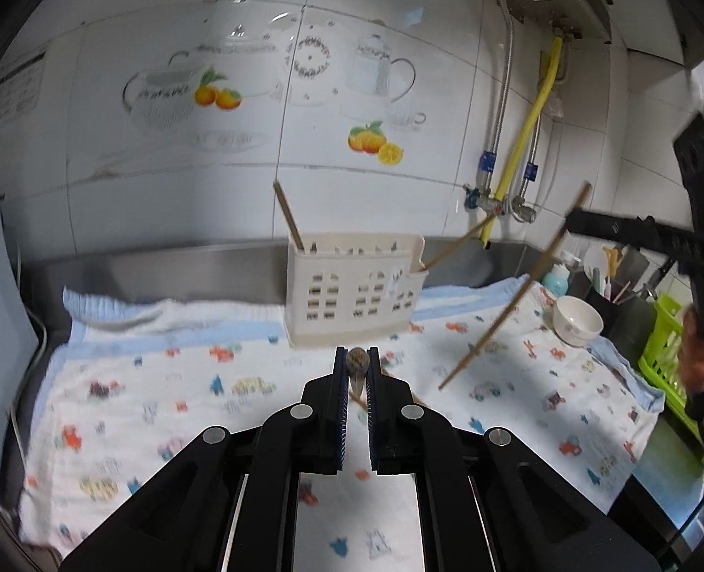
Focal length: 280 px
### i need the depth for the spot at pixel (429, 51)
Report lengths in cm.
33.9 centimetres

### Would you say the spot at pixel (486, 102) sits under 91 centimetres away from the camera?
yes

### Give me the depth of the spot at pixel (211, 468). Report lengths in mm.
53 millimetres

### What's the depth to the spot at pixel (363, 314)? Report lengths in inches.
15.0 inches

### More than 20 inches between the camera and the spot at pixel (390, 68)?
no

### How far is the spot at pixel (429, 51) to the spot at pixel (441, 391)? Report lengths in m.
0.525 metres

